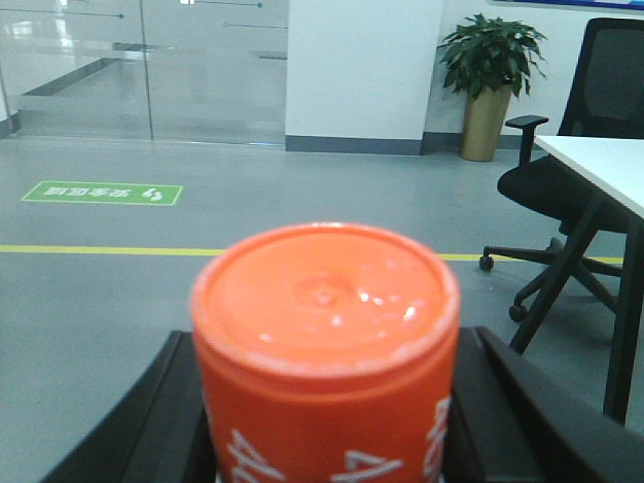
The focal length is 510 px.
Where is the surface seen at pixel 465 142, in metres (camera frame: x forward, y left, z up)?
(3.472, -0.986, 0.680)

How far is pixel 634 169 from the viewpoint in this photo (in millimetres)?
1052

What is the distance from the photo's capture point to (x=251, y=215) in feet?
8.110

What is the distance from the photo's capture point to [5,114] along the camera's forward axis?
126.96 inches

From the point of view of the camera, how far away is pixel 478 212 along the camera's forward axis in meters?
2.687

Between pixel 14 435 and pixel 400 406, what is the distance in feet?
4.884

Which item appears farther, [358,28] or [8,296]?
[358,28]

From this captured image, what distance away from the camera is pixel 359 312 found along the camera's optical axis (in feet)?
0.251

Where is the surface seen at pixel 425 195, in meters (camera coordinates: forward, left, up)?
(2.872, -0.587, 0.264)

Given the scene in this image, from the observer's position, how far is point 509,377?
0.087 m

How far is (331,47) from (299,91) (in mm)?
335

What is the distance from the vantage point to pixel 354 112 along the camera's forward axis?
335.9 cm

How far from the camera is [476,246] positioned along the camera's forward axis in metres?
2.327

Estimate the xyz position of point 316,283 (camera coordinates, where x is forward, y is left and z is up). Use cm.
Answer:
(8.2, 0.1, -0.7)

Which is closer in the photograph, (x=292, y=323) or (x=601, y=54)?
(x=292, y=323)

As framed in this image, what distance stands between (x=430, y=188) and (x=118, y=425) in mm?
2977

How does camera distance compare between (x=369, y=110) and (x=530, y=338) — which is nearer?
(x=530, y=338)

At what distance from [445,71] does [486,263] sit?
1768mm

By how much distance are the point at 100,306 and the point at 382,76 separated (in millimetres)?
2307

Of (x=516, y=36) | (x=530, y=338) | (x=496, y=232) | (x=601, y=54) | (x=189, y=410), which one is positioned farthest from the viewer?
(x=516, y=36)

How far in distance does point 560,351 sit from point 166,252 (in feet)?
4.941

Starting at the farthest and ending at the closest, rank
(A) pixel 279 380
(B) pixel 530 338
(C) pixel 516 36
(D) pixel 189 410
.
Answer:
(C) pixel 516 36
(B) pixel 530 338
(D) pixel 189 410
(A) pixel 279 380

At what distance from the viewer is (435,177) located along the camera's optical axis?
3.149 metres
